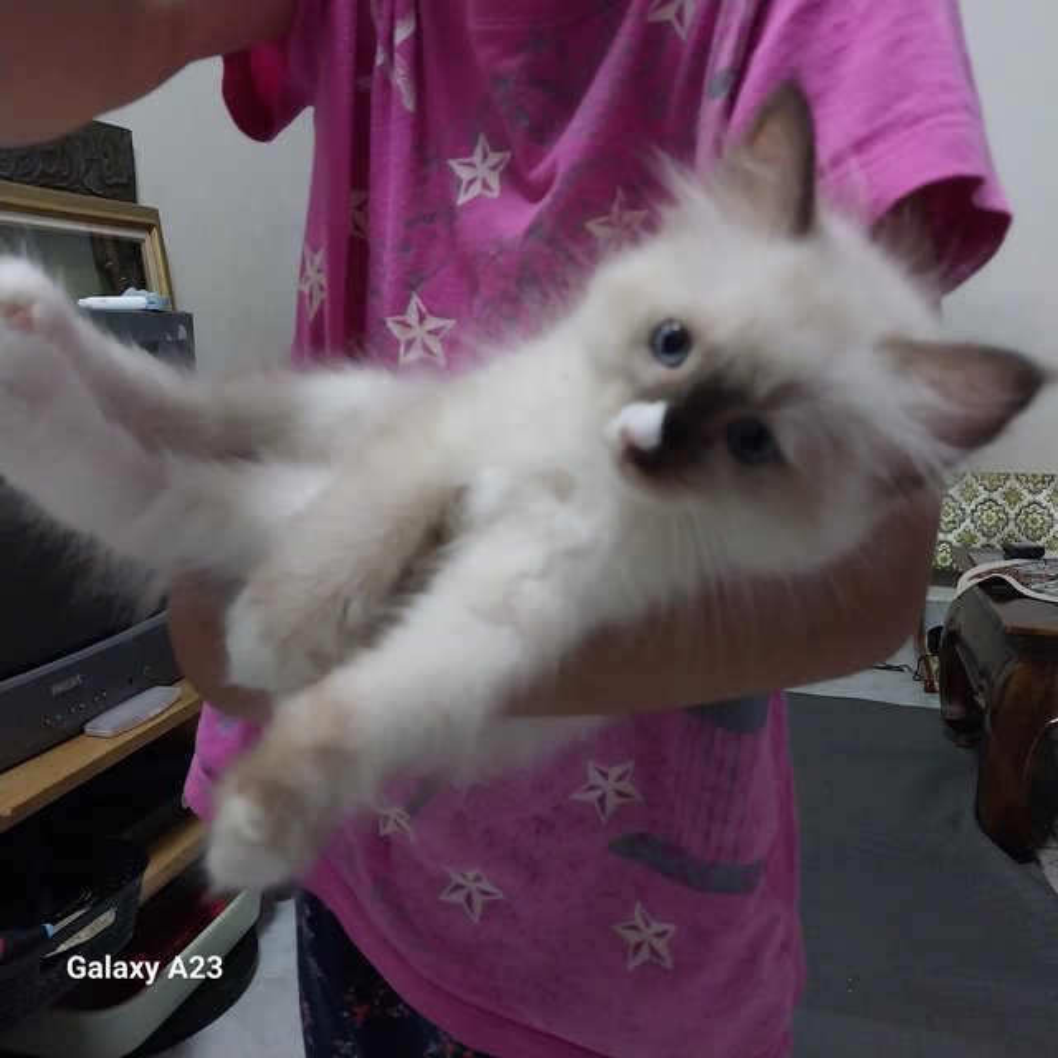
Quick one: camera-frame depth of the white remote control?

Approximately 1.74 m

